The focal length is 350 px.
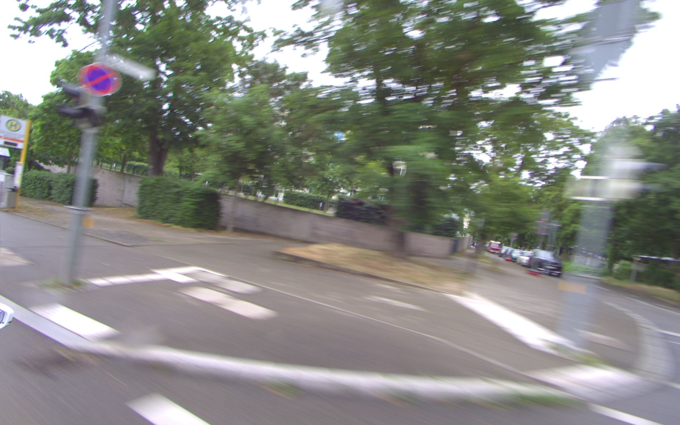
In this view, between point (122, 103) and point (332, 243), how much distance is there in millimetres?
11436

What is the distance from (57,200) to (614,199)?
2582 cm

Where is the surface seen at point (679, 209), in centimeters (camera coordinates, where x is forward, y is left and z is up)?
(1971, -1905, 70)

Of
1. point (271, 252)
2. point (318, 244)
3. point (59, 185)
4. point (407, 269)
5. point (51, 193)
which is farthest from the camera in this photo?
point (51, 193)

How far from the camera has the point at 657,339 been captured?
23.6 ft

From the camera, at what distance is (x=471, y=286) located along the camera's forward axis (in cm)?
907

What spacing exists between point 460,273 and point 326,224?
6.04 meters

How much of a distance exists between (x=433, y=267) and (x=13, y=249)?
10188 millimetres

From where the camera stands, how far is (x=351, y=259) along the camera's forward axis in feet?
32.2

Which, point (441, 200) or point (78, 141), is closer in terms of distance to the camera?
point (441, 200)

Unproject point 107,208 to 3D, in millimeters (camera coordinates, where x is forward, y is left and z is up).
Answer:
(20062, 13467, 735)

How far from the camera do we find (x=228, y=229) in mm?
16137

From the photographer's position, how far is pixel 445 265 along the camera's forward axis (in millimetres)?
12994

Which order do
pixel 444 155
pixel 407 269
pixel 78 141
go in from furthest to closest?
pixel 78 141
pixel 407 269
pixel 444 155

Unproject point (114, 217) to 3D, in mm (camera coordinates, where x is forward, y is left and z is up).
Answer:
(15675, 10179, 200)

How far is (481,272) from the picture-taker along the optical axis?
42.7ft

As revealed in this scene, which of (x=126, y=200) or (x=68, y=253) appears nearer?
(x=68, y=253)

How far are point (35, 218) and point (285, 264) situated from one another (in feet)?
30.4

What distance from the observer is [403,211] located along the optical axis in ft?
32.3

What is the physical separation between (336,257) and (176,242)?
487 cm

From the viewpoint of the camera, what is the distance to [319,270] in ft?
28.4

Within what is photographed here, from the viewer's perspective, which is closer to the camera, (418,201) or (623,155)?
(623,155)

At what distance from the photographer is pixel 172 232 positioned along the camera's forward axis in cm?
1272
